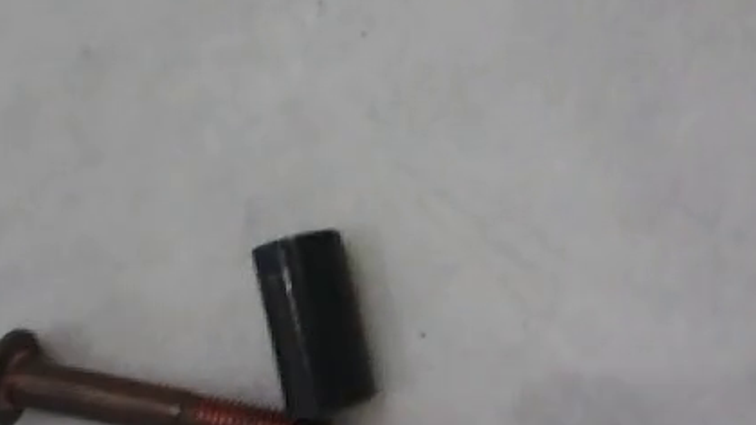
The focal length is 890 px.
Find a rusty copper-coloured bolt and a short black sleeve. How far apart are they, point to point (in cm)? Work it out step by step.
Rusty copper-coloured bolt: pixel (143, 400), depth ≈ 17.3 cm
Short black sleeve: pixel (314, 321), depth ≈ 16.3 cm
Difference across the image ≈ 3.8 cm
Depth difference = 17.3 - 16.3 = 1.0 cm
Total distance = sqrt(difference across the image^2 + depth difference^2) = sqrt(3.8^2 + 1.0^2) = 3.9 cm
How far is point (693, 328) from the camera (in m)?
0.172
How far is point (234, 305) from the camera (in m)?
0.182
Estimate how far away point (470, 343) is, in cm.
17.7
